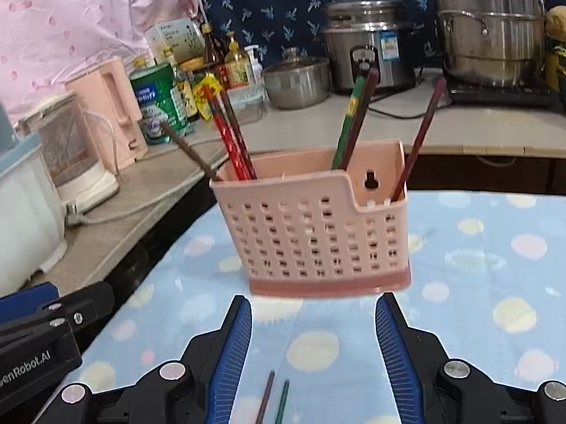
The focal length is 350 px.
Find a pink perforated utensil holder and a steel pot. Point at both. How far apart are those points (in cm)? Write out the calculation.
Pink perforated utensil holder: pixel (312, 230), depth ~ 33.4 cm
Steel pot: pixel (297, 82), depth ~ 84.1 cm
Gap across the image ~ 36.5 cm
Depth gap = 84.1 - 33.4 = 50.7 cm
Straight-line distance = sqrt(gap across the image**2 + depth gap**2) = sqrt(36.5**2 + 50.7**2) = 62.5 cm
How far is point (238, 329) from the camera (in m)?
0.104
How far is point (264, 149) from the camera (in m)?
0.685
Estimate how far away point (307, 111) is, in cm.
84.8
